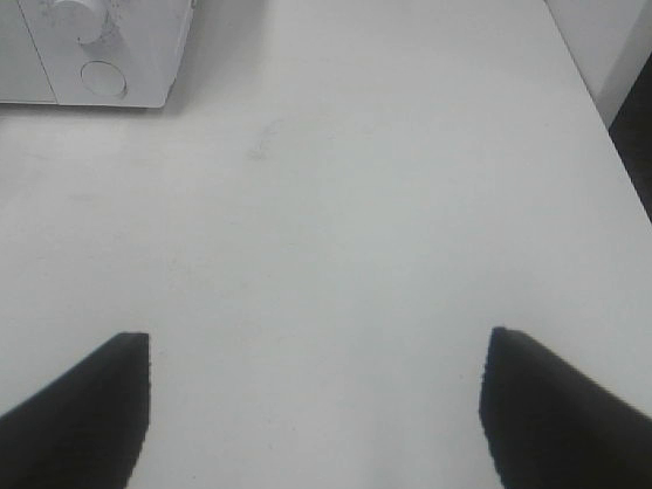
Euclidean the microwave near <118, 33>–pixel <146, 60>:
0.029 m.
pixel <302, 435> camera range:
0.354 m.
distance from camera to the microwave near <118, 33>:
0.447 m.
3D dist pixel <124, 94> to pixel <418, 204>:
0.265 m.
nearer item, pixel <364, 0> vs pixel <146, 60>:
Pixel <146, 60>.
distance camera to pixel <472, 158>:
0.508 m.
